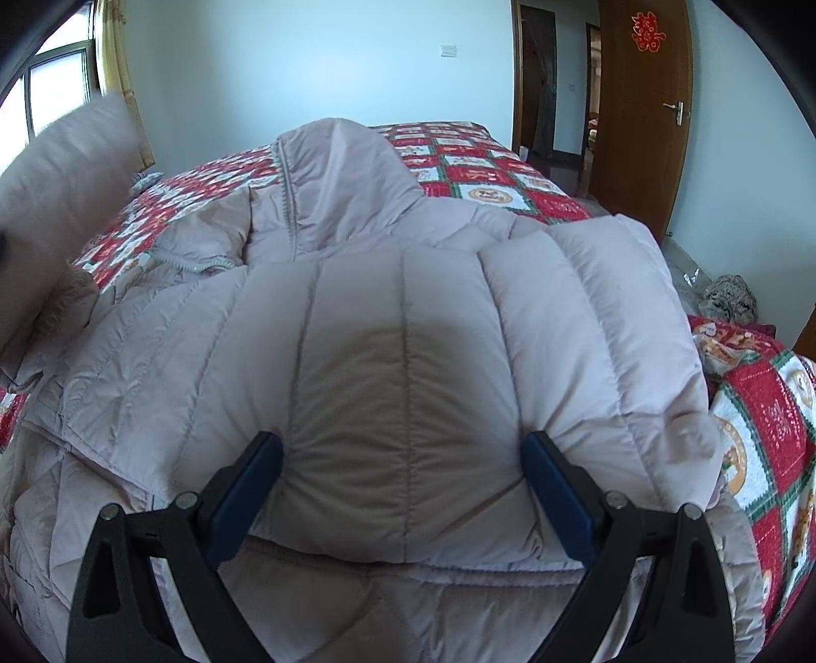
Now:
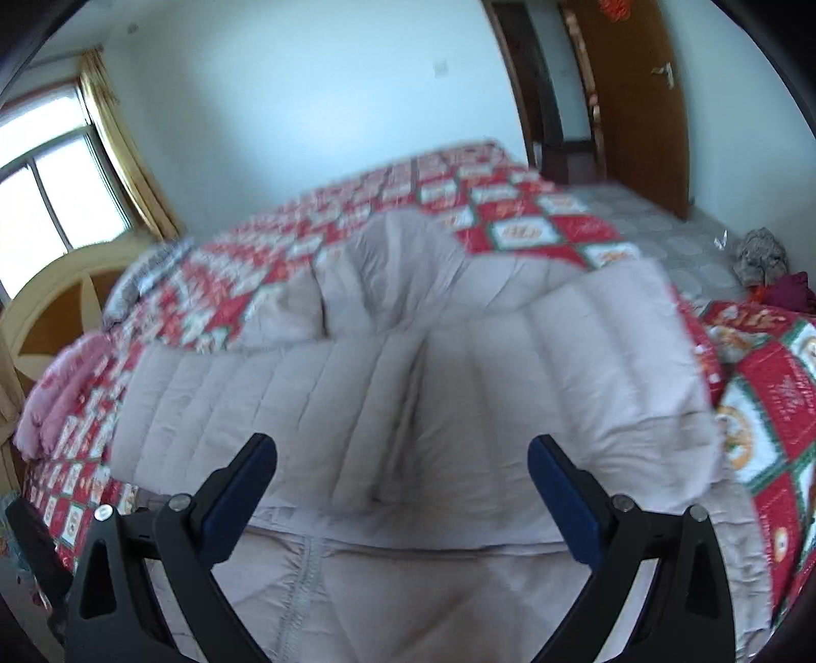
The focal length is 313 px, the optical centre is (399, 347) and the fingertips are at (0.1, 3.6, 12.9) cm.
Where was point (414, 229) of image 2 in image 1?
[367, 147]
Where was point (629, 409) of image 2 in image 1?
[605, 397]
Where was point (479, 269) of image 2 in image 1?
[434, 207]
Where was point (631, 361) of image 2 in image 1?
[614, 335]
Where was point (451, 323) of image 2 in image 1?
[384, 249]
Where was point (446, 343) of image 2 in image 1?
[372, 269]
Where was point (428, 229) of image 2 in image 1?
[384, 153]
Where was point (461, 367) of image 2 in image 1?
[385, 299]
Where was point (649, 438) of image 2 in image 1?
[631, 441]
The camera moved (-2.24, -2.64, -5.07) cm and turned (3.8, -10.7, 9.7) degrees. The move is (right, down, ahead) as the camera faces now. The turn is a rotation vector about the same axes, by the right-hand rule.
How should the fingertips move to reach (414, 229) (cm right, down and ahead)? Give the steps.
Match in image 1: (367, 147)
Lens distortion: too large to triangulate
Depth ≈ 25.5 cm
Right of the camera ≈ 1.3 cm
Down from the camera ≈ -10.1 cm
From the fingertips = (right, down, depth) - fingertips = (1.3, -10.1, 25.5) - (0.1, 3.6, 12.9) = (1.2, -13.7, 12.6) cm
Between the fingers? no
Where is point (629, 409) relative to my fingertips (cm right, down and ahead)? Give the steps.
Match in image 1: (605, 397)
Lens distortion: too large to triangulate
Depth ≈ 13.2 cm
Right of the camera ≈ 12.3 cm
Down from the camera ≈ 3.3 cm
From the fingertips = (right, down, depth) - fingertips = (12.3, 3.3, 13.2) - (0.1, 3.6, 12.9) = (12.2, -0.3, 0.3) cm
Between the fingers? no
